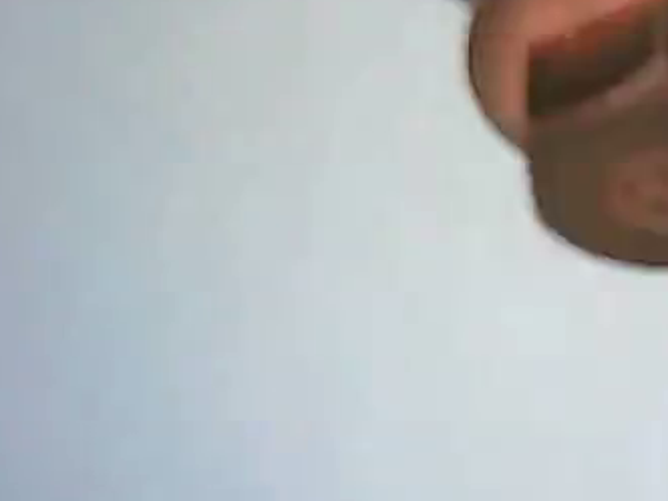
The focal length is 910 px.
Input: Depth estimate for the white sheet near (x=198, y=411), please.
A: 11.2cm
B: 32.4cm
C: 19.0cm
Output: B
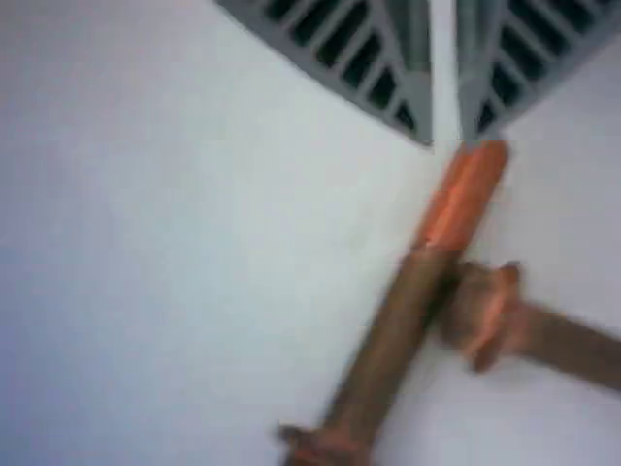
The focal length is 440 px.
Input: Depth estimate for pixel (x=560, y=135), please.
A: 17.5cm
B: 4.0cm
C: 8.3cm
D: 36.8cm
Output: A
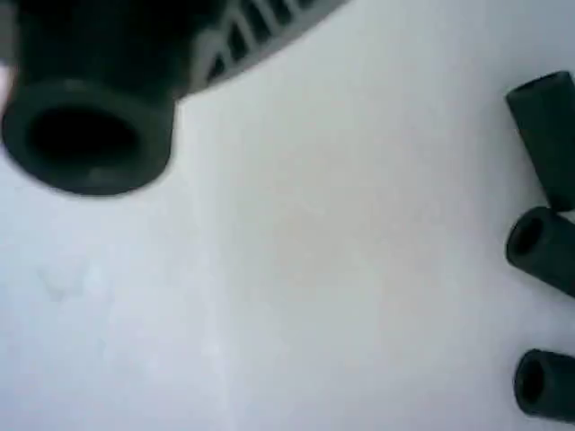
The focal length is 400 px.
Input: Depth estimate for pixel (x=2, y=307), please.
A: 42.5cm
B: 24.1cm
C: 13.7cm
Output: B
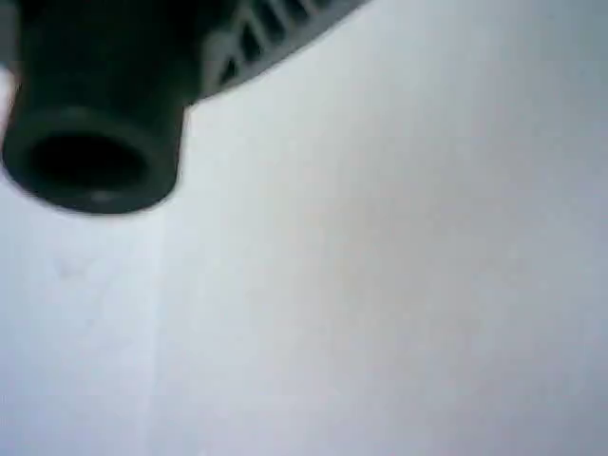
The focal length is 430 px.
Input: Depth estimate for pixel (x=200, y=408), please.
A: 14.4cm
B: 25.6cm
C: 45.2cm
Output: B
